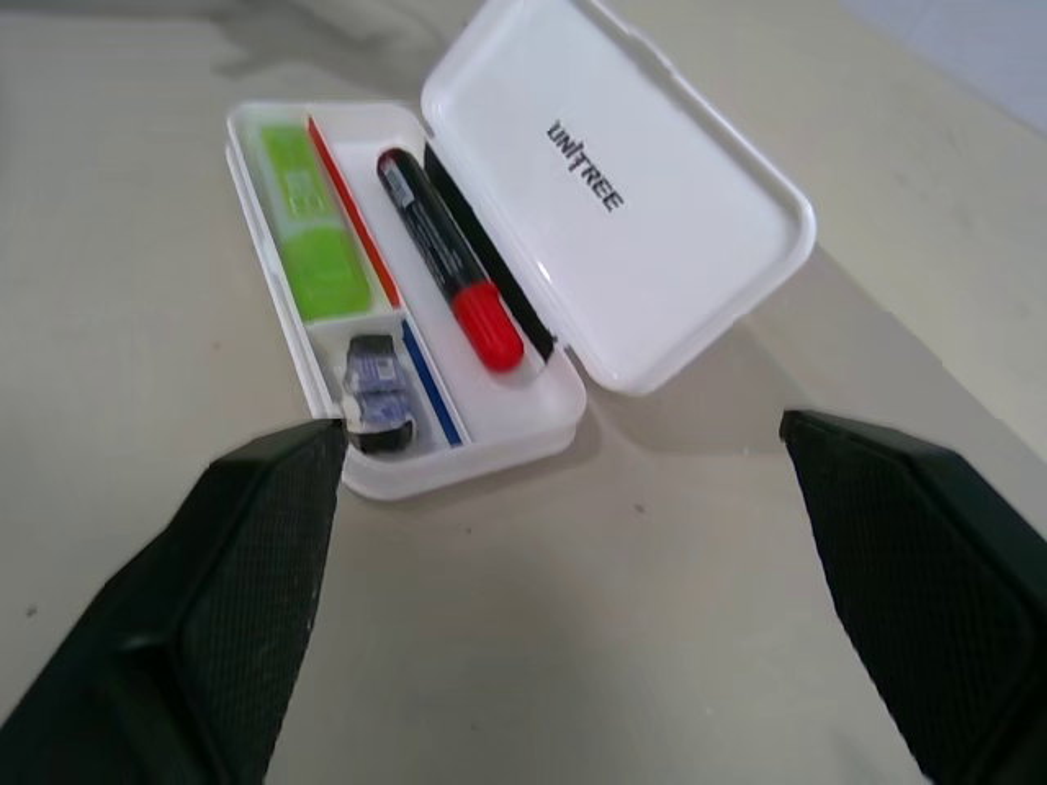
lens-to-green marker at (305, 219) distance ... 0.252 m
width across the red marker at (437, 257) ... 0.019 m
range the red marker at (437, 257) to the green marker at (305, 219) ... 0.053 m
lens-to-red marker at (437, 257) distance ... 0.257 m
